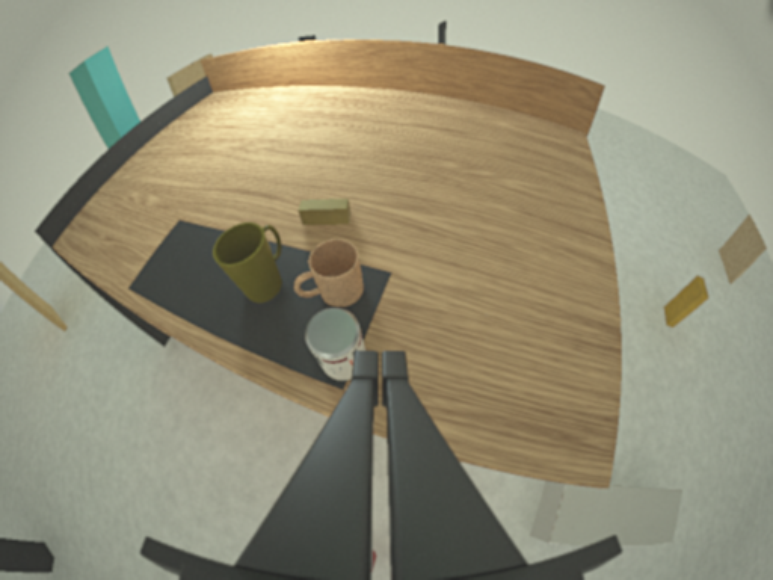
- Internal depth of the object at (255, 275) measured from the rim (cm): 12.6
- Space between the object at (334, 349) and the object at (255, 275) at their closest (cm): 14.4
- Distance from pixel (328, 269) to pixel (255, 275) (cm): 13.8
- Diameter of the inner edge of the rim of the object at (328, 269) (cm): 7.7
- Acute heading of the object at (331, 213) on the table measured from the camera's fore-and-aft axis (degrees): 84
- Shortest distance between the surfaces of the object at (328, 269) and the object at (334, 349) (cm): 6.2
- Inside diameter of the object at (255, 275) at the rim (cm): 8.9
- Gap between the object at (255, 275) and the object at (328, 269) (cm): 5.5
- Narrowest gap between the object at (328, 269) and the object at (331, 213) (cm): 12.3
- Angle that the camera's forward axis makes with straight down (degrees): 33
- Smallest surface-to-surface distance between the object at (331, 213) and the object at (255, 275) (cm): 9.2
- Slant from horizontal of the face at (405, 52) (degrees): 90
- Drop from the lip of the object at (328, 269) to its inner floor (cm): 8.3
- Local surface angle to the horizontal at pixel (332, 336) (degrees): 0
